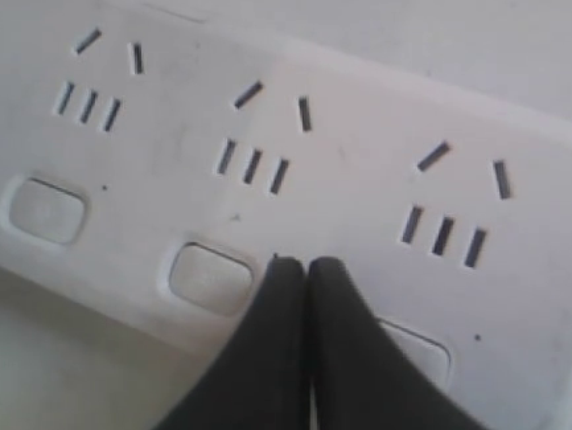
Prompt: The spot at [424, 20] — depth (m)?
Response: 0.148 meters

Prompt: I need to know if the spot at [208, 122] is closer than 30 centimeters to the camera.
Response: yes

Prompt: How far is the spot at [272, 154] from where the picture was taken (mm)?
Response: 127 millimeters

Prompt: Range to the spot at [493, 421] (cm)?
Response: 11.2 centimeters

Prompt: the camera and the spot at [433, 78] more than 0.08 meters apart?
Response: yes

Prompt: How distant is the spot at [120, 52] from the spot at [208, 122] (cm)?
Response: 2.5 centimeters

